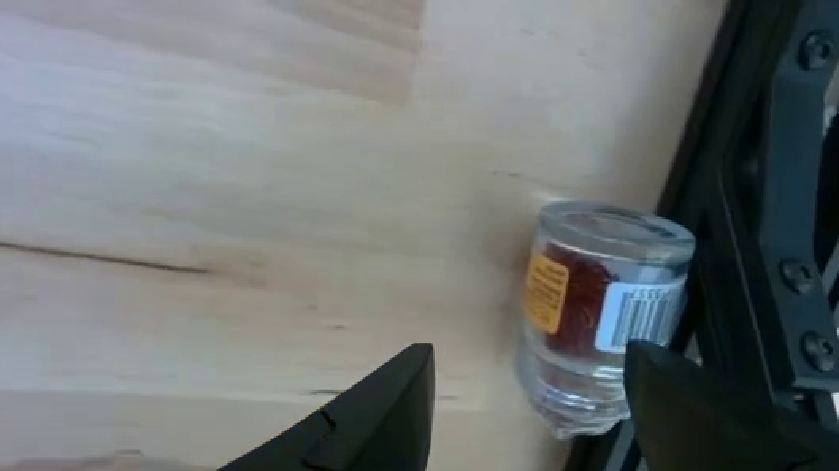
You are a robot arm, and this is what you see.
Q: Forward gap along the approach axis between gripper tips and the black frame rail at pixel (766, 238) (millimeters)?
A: Measured along the approach axis, the fingertips are short of the black frame rail at pixel (766, 238) by 32 mm.
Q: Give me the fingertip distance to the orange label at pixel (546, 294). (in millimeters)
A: The orange label at pixel (546, 294) lies roughly 34 mm from the fingertips.
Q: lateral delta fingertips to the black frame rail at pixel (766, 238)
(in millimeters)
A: The lateral shift required before the jaws line up with the black frame rail at pixel (766, 238) is 60 mm to the right.
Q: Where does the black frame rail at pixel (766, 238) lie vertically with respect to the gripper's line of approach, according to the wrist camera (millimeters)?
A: In the eye-in-hand camera, the up/down gap between the gripper's aim and the black frame rail at pixel (766, 238) is 20 mm up.
